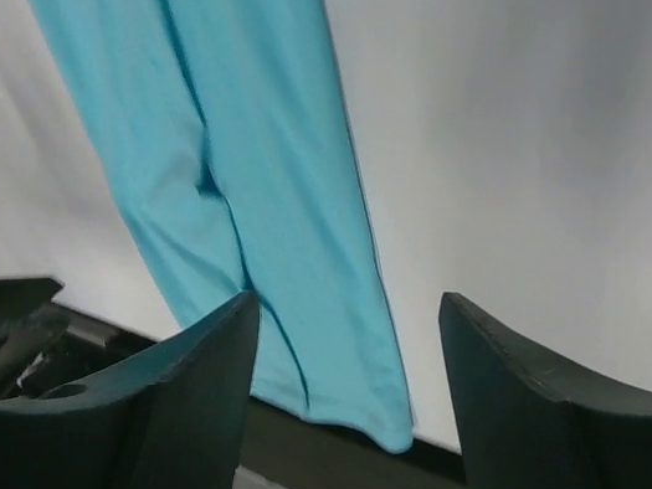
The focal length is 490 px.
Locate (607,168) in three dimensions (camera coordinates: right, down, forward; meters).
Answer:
(0.117, -0.032, 0.195)

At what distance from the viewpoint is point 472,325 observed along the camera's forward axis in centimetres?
10.9

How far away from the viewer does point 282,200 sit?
0.973 ft

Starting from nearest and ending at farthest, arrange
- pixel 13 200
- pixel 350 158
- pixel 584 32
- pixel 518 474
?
1. pixel 518 474
2. pixel 584 32
3. pixel 350 158
4. pixel 13 200

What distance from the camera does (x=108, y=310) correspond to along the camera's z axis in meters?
0.51

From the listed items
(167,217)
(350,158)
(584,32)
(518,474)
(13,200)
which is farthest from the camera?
(13,200)

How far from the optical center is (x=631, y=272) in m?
0.21

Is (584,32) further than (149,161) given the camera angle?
No

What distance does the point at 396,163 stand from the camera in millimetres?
247

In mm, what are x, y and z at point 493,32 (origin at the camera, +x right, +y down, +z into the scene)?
(68, -87, 196)

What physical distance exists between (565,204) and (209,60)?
0.648 feet

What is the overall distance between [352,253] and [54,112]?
269mm

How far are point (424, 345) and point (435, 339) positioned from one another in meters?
0.01

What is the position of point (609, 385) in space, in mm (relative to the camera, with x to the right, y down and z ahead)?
(44, 22, 72)

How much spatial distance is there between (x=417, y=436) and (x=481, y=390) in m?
0.26

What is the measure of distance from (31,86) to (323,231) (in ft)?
0.88

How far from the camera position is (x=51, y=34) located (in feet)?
1.07

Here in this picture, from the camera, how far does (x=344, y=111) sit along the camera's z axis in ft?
0.81

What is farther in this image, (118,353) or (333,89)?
(118,353)

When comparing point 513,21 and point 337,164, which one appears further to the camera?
point 337,164

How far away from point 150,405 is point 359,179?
0.668 ft

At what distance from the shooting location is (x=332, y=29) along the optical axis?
232 mm

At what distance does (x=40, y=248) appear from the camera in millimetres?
526
